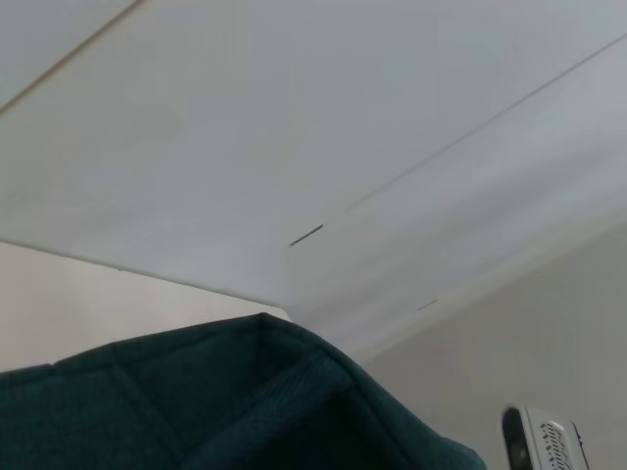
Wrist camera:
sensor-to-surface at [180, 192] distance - 18.3 inches
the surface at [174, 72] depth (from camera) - 13.7 inches
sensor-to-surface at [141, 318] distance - 20.8 inches
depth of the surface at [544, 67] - 21.4 inches
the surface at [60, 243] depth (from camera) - 18.0 inches
